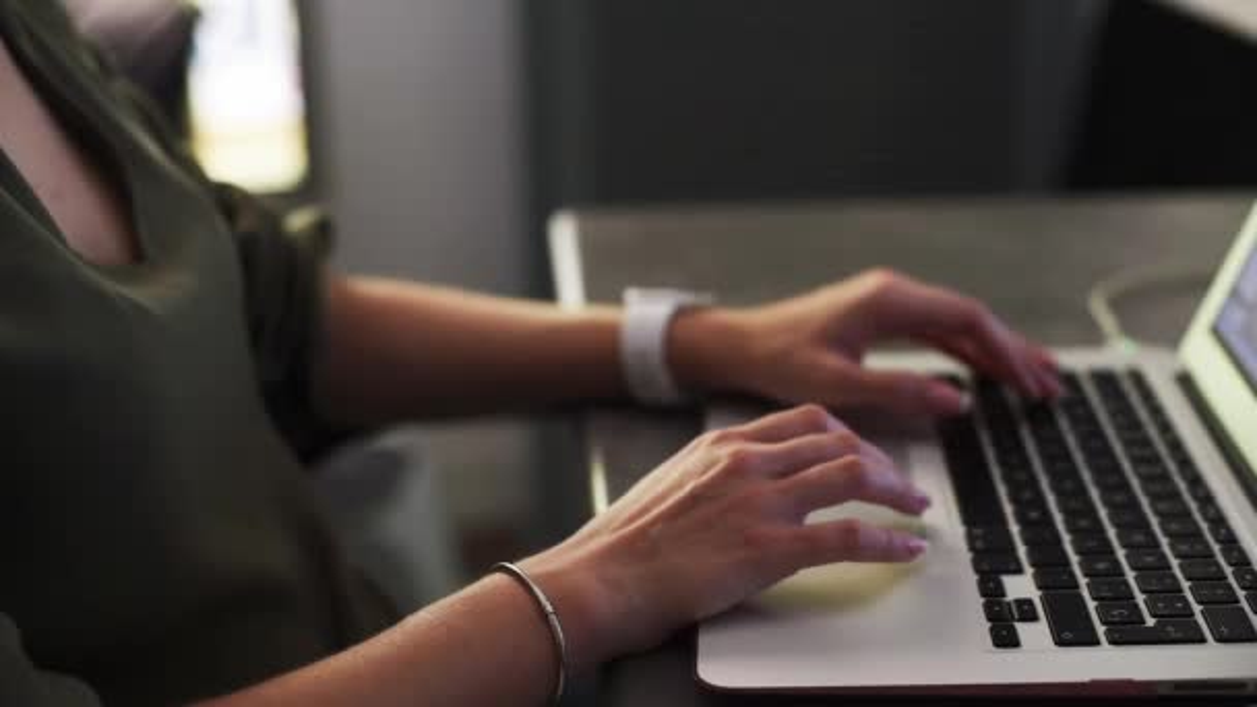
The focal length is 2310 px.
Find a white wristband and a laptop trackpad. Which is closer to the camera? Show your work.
White wristband: at (652, 342), depth ≈ 111.1 cm
Laptop trackpad: at (869, 575), depth ≈ 90.9 cm
Compare the depths: 90.9 < 111.1
Closer to the camera: laptop trackpad
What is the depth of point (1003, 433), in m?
1.038
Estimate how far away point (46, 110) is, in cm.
100.5
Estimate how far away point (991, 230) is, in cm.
134.5
